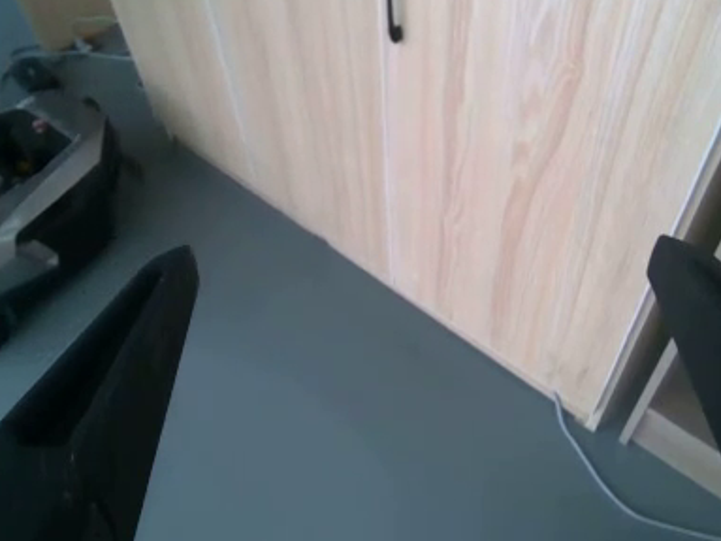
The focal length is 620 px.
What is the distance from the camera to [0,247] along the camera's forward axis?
1039mm

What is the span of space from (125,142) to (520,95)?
3.635 ft

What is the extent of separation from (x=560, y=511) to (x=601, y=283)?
0.390 metres

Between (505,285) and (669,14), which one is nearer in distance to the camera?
(669,14)

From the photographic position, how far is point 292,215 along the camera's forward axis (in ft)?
4.143

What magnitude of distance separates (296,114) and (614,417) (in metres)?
0.739

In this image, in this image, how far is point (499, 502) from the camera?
96.0cm

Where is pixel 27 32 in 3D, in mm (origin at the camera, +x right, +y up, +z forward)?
(-936, 667, 1768)

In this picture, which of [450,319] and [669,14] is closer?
[669,14]

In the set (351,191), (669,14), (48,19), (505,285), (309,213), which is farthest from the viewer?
(48,19)

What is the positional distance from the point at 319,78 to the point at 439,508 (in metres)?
0.686

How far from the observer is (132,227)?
53.20 inches

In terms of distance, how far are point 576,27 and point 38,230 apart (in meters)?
0.919

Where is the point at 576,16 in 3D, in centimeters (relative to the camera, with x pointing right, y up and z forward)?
(21.5, 24.9, 61.4)

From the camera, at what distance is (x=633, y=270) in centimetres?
75.4

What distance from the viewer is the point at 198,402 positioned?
1.082m

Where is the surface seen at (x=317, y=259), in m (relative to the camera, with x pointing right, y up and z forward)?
(-0.084, 0.018, 1.261)

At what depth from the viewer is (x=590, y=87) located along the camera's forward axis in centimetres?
64.9

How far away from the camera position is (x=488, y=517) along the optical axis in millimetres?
946

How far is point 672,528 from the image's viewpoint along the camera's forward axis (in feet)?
3.105

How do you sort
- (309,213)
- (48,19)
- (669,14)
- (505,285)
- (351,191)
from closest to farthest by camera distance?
(669,14), (505,285), (351,191), (309,213), (48,19)

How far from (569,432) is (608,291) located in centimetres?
32.7

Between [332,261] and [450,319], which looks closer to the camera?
[450,319]
